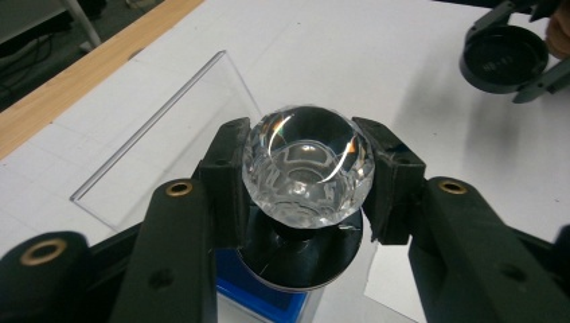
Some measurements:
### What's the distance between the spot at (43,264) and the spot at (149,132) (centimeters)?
13.0 centimeters.

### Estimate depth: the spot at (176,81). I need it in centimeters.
33.8 centimeters.

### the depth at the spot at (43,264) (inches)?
2.1 inches.

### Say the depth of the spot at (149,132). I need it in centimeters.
17.4 centimeters.

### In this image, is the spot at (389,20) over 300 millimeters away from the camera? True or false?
True.

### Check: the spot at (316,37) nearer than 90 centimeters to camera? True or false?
True.

